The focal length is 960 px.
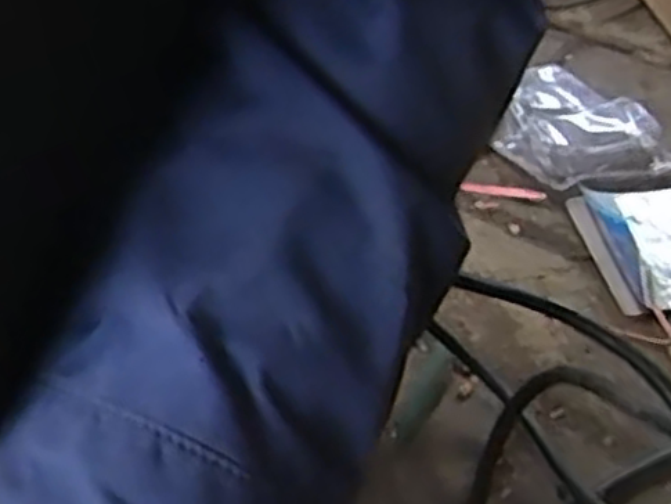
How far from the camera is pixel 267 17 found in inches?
7.67

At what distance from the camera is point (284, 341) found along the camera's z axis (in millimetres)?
177

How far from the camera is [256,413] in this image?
17.3 cm

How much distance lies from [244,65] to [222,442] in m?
0.07

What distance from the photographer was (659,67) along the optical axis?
77.5cm

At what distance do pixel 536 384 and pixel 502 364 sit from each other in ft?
0.46

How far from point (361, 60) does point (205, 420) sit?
79mm

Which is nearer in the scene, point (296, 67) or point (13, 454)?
point (13, 454)

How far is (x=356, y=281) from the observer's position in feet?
0.61

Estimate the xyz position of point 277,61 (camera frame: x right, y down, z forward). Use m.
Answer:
(-0.012, -0.038, 0.193)

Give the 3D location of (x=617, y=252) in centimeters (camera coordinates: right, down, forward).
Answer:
(17.3, 0.0, 59.4)

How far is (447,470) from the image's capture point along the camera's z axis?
478 millimetres

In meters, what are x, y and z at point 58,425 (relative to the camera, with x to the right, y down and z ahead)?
(-0.050, 0.031, 0.172)

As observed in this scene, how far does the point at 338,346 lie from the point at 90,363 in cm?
4.6

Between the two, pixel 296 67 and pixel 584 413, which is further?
pixel 584 413

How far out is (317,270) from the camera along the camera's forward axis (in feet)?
0.60

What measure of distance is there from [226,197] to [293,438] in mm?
47

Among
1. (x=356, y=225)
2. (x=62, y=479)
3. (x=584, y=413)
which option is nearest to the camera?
(x=62, y=479)

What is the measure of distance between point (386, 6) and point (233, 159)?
1.77 inches

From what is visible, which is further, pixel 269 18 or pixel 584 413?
pixel 584 413

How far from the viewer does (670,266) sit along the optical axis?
1.976 feet

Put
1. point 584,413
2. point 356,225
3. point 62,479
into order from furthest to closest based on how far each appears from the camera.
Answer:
1. point 584,413
2. point 356,225
3. point 62,479

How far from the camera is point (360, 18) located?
196 millimetres
